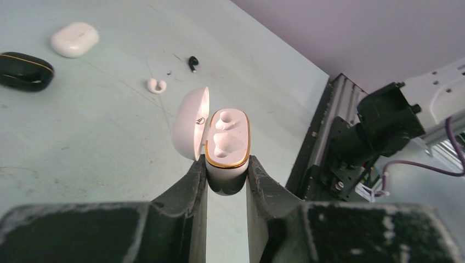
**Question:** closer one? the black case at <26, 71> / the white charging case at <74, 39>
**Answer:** The black case.

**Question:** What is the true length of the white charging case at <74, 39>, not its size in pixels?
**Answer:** About 6.0 centimeters.

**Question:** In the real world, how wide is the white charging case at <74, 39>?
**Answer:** About 4.2 centimeters.

